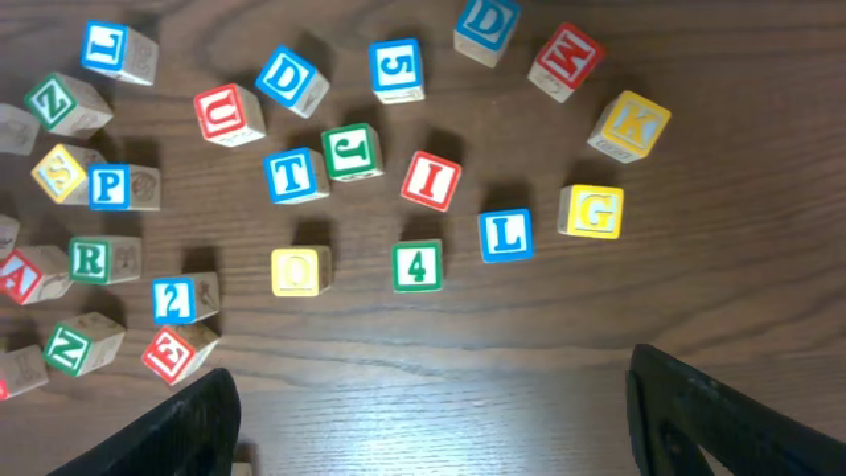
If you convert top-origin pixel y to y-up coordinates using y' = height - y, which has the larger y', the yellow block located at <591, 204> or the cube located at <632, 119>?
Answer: the cube
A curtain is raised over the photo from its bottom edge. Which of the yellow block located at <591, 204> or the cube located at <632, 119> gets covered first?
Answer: the yellow block
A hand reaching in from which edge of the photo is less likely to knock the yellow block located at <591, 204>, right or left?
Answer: left
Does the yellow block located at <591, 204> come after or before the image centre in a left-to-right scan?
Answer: after
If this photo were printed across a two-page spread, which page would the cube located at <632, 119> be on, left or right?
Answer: right
